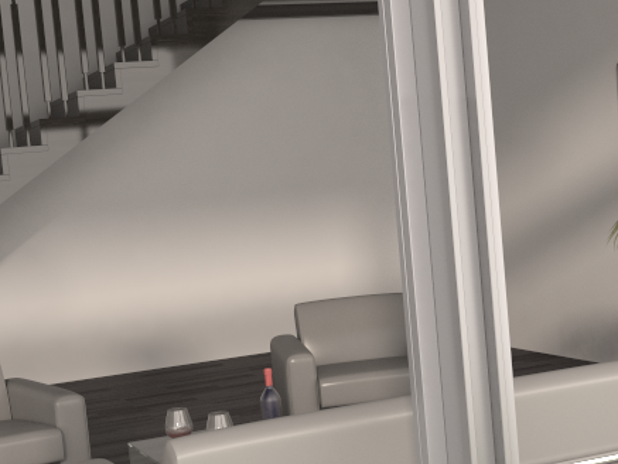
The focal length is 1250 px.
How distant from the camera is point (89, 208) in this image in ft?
31.7

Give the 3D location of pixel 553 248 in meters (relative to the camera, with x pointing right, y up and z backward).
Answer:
(1.69, -0.11, -8.63)

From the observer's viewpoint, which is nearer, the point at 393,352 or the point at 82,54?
the point at 393,352

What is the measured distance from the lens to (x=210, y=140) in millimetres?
10013

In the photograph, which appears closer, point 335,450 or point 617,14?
point 335,450

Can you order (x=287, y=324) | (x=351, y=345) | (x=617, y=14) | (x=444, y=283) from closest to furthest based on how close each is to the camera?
1. (x=444, y=283)
2. (x=351, y=345)
3. (x=617, y=14)
4. (x=287, y=324)

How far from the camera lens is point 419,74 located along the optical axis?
3.23m

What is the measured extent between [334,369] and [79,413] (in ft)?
4.55

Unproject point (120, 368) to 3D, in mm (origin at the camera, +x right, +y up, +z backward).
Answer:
(-1462, -1063, -9748)

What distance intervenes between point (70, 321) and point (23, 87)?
2.00 metres

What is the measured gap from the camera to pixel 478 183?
3202mm

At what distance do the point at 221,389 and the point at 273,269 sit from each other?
186 centimetres

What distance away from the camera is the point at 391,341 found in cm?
683

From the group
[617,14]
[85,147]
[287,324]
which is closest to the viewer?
[617,14]

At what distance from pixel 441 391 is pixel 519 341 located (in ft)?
19.7

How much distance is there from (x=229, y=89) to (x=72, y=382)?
262 centimetres

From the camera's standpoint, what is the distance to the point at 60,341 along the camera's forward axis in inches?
377

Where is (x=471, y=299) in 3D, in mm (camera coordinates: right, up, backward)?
(421, -174, -3228)

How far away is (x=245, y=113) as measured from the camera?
10.1 meters

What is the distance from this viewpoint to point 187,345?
9.95 m

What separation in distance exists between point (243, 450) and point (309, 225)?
6875 mm

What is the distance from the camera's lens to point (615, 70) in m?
7.80

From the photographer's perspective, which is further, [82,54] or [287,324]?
[287,324]
